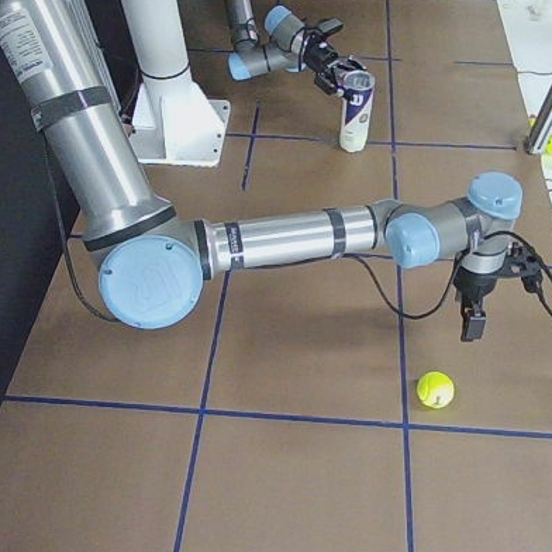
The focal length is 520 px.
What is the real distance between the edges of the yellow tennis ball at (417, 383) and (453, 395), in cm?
6.8
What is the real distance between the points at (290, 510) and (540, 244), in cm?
84.2
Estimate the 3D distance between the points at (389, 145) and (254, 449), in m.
0.90
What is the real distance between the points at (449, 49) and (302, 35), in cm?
65.4
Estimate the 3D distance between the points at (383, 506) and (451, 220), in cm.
53.2
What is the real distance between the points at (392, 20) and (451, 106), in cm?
48.6
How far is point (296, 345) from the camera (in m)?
1.10
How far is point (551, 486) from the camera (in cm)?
94.0
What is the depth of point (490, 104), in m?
1.57
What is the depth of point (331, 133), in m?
1.49
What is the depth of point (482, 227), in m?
0.73
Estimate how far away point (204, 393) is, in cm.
104.2
